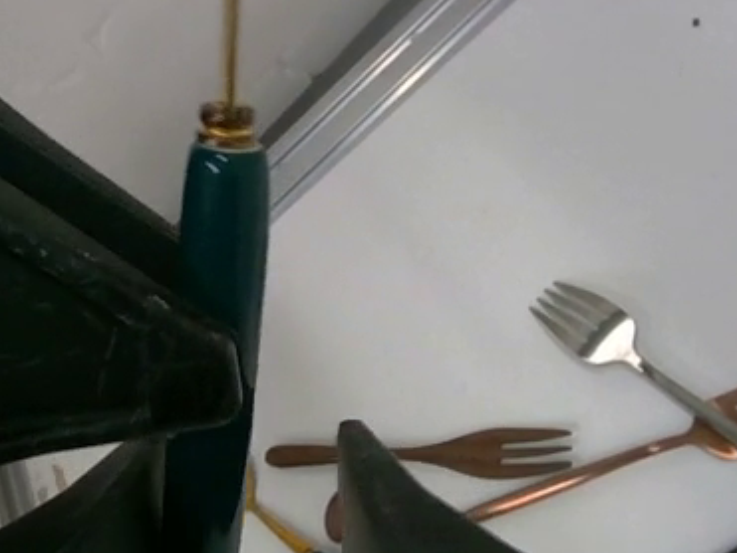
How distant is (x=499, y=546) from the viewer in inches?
3.41

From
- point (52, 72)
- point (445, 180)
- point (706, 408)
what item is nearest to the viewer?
point (706, 408)

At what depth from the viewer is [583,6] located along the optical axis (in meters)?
0.457

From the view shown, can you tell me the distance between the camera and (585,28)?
0.449 m

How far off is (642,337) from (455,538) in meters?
0.293

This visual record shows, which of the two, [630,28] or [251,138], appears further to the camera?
[630,28]

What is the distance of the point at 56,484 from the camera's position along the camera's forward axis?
50.4cm

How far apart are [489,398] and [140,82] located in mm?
324

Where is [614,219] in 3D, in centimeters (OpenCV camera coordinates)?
(11.6, -2.6, 39.1)

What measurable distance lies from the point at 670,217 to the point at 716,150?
0.038 metres

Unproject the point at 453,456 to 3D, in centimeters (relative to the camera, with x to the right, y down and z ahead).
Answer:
(4.0, 8.5, 37.2)

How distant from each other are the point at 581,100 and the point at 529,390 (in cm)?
15.9

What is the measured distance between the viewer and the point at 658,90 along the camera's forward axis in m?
0.410

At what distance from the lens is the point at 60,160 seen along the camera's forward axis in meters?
0.113

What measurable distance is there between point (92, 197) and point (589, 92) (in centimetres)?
36.2

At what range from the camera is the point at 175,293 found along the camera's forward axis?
107mm

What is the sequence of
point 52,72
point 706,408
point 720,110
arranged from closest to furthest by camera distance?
point 706,408
point 720,110
point 52,72

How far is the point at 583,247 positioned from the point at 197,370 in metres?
0.316

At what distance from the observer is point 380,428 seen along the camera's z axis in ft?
1.314

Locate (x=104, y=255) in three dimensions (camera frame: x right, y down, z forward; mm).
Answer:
(-34, -3, 99)

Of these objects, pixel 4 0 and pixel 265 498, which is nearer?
pixel 265 498

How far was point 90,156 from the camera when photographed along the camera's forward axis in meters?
0.544
